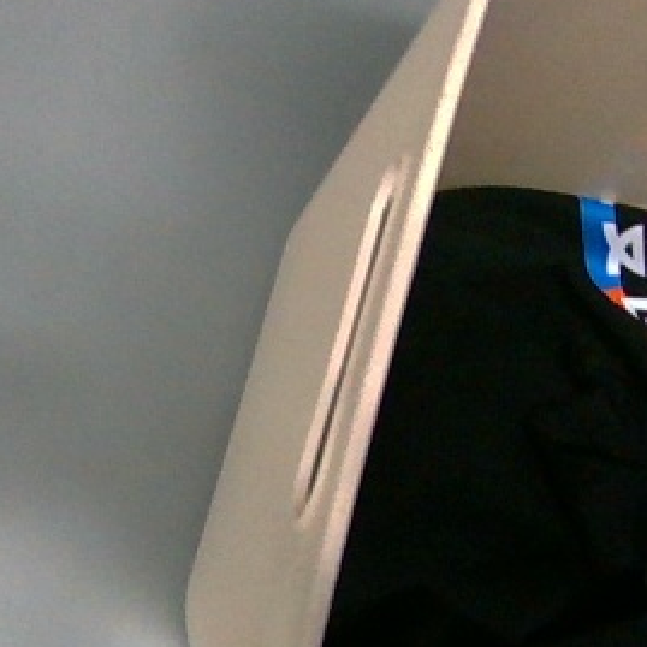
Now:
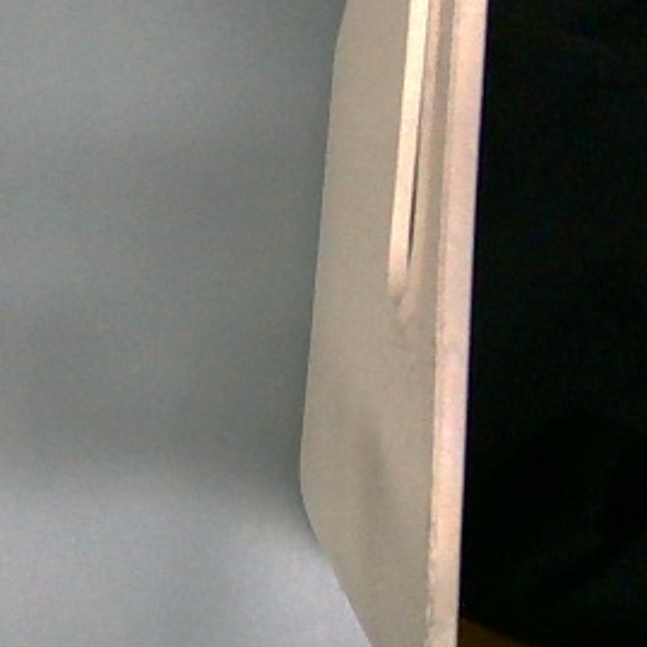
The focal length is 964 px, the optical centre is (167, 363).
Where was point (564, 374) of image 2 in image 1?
[415, 553]
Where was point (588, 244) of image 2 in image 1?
[453, 452]
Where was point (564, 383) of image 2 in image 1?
[414, 561]
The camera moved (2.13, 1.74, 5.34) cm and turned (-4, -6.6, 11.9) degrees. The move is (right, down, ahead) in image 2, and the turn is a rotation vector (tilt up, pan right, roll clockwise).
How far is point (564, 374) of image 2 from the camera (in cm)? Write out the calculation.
Same point in image 1: (415, 553)
Lens distortion: small
Corrected for the turn = (415, 553) rotated by (4, 6.6, -11.9) degrees = (562, 422)
Parallax in y = 422 - 374 = 48 px
Pixels from centre = 422 - 363 = 59 px
Depth = (focal length * move down - pixels from centre * move ahead) / parallax = (964 * 1.74 - 59 * 5.34) / 48 = (1677.36 - 315.06) / 48 = 1362.3 / 48 = 28.4 cm
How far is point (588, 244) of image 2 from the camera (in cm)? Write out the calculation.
Same point in image 1: (453, 452)
Lens distortion: small
Corrected for the turn = (453, 452) rotated by (4, 6.6, -11.9) degrees = (583, 312)
Parallax in y = 312 - 244 = 68 px
Pixels from centre = 312 - 363 = -51 px
Depth = (focal length * move down - pixels from centre * move ahead) / parallax = (964 * 1.74 - (-51) * 5.34) / 68 = (1677.36 - (-272.34)) / 68 = 1949.7 / 68 = 28.7 cm
